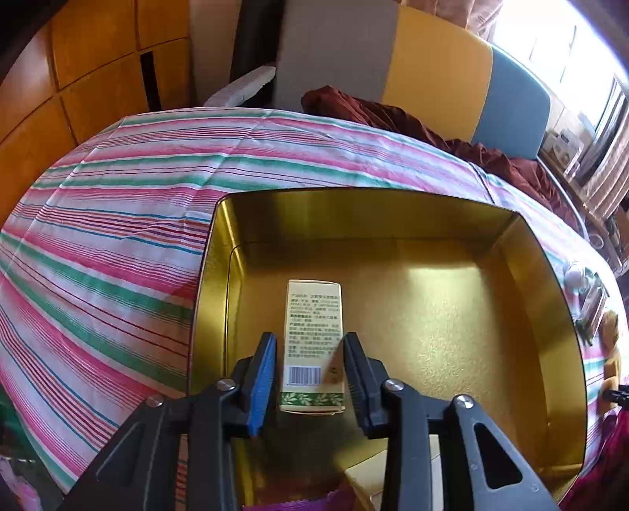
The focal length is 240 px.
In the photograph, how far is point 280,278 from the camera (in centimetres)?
16.9

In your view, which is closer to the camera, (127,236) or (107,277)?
(107,277)

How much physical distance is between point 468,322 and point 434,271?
52 millimetres

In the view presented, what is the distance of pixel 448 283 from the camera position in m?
0.18

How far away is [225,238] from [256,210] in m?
0.03

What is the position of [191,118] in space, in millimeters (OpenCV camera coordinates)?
(-195, -259, 304)

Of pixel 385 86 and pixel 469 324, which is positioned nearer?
pixel 469 324

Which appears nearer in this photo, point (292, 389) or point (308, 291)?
point (292, 389)

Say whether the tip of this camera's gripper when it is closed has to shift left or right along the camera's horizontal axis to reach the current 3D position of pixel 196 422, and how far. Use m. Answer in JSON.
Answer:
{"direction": "left", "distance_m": 0.032}

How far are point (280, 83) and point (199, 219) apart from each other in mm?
756

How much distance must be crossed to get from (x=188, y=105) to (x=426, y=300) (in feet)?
4.12

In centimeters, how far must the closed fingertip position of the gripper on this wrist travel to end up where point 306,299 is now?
2.3

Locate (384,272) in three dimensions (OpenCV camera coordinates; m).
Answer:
(0.057, -0.001, 0.178)

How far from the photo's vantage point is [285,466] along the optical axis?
107mm

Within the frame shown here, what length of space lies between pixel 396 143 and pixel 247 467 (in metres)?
0.39

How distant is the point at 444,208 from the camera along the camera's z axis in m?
0.17

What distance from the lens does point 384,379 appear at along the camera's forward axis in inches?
3.13

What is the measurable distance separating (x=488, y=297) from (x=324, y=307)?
164 millimetres

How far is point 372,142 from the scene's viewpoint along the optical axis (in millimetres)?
282

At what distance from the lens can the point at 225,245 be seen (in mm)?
151

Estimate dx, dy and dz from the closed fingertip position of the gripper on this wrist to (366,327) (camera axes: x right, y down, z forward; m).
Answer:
(0.038, 0.001, 0.025)

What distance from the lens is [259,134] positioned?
10.73 inches

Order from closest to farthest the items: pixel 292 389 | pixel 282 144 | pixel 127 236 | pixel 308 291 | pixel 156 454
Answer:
pixel 156 454 → pixel 292 389 → pixel 308 291 → pixel 127 236 → pixel 282 144

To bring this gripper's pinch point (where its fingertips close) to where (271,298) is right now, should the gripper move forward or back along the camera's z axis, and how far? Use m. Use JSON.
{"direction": "forward", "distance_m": 0.030}

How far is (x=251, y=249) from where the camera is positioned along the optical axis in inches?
6.99

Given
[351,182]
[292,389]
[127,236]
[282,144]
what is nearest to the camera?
[292,389]

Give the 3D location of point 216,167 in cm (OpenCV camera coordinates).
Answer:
(-10.1, -11.7, 23.1)
